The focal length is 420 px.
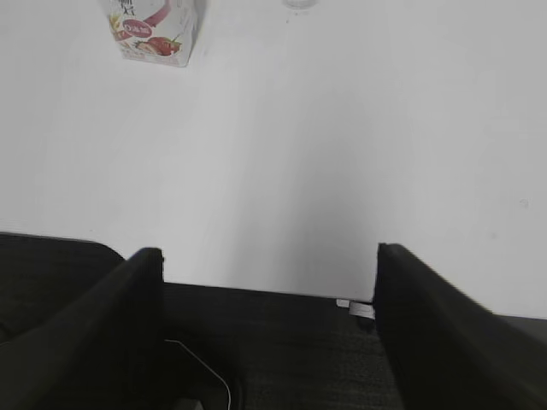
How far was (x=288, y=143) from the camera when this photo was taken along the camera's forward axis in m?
0.335

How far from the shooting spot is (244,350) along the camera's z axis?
91.2 centimetres

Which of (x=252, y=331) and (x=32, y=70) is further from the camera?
(x=252, y=331)

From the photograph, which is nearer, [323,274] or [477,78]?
[323,274]

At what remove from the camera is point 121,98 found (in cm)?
34.0

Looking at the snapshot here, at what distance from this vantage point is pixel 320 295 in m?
0.305

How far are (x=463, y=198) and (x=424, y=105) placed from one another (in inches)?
3.25

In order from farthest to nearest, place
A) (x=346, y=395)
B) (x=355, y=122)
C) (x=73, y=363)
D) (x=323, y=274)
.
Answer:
(x=346, y=395) > (x=355, y=122) > (x=323, y=274) > (x=73, y=363)

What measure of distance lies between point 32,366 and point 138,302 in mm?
34

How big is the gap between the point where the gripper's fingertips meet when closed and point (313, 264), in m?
0.194

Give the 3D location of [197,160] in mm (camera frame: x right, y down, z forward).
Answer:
(-61, -23, 329)

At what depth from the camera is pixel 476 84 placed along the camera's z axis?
13.95 inches

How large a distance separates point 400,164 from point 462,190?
0.052 meters

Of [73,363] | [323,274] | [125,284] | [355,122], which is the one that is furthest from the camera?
[355,122]

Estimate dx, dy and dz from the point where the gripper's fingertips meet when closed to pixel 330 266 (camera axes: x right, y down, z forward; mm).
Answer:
(42, 32, 189)

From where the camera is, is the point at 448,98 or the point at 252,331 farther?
the point at 252,331

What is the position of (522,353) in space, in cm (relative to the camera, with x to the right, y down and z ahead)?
(4.0, 2.7, 6.9)

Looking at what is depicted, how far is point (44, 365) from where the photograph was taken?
0.067 meters

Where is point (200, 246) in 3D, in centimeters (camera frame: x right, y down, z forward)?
(-5.6, 4.2, 31.1)

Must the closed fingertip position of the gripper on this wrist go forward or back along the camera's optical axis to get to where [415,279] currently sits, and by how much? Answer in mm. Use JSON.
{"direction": "back", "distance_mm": 26}

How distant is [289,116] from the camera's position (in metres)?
0.341

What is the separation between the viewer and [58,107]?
1.101 ft

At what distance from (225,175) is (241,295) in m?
0.660

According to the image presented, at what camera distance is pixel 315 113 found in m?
0.343

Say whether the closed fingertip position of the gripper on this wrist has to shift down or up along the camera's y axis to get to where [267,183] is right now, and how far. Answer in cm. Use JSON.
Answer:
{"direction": "up", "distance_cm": 3.0}

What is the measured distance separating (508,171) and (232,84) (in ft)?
0.762

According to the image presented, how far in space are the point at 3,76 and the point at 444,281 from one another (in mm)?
372
